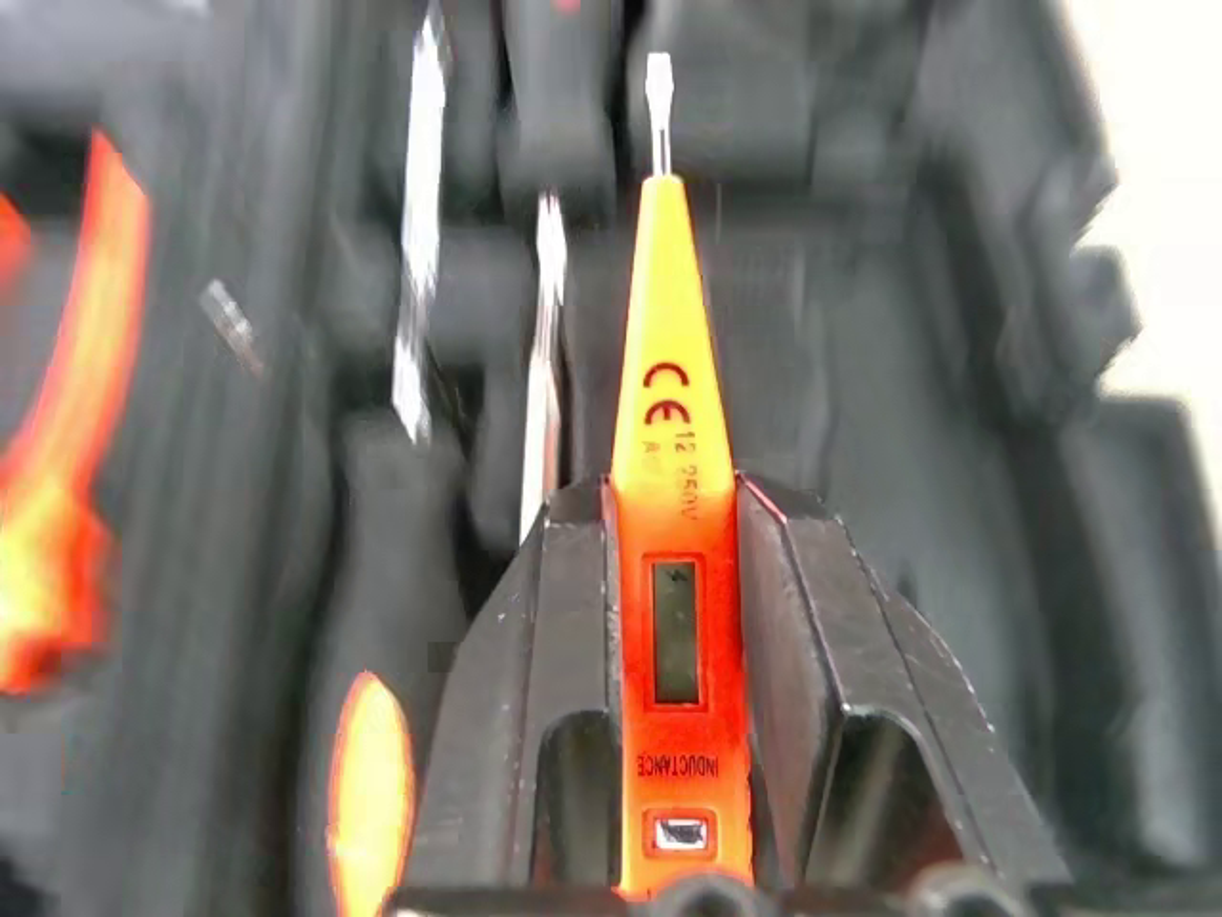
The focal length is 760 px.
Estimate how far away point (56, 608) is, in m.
0.10
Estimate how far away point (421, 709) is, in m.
0.10
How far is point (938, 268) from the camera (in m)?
0.14
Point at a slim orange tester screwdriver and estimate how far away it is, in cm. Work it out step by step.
Location: (659, 344)
Endpoints: (609, 474), (733, 471)
Span in pixels = sqrt((733 - 609)^2 + (474 - 471)^2) = 124 px
Physical span: about 1.5 cm
Distance = focal length * physical span / span in pixels = 760 * 1.5 / 124 = 9.2 cm
